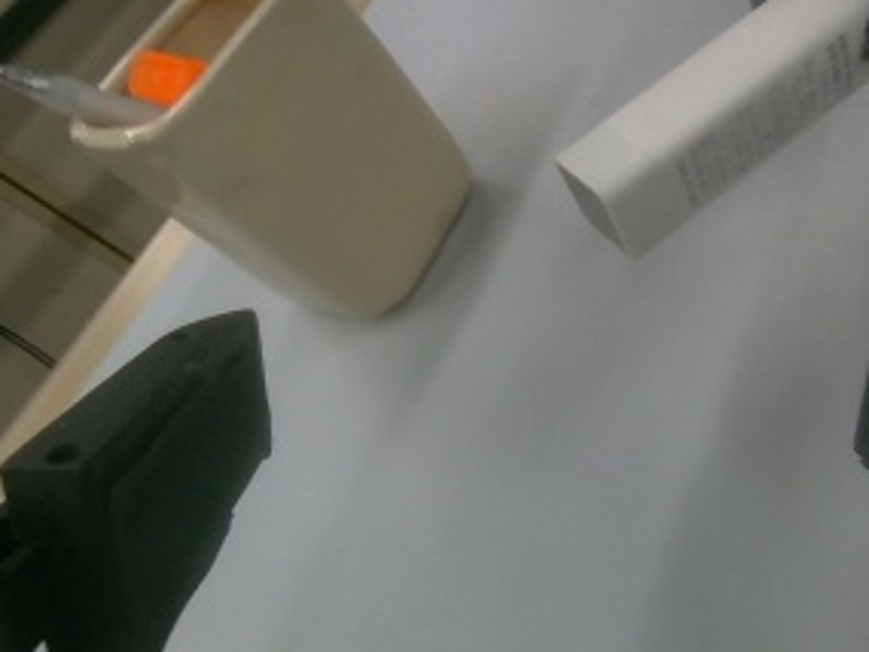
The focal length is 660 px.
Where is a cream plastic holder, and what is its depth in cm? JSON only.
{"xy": [297, 159], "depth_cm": 20.1}
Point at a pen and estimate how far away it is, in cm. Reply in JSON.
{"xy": [74, 99], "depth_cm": 20.8}
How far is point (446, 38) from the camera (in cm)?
35.5
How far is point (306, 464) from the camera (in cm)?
23.5
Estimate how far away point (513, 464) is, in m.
0.193
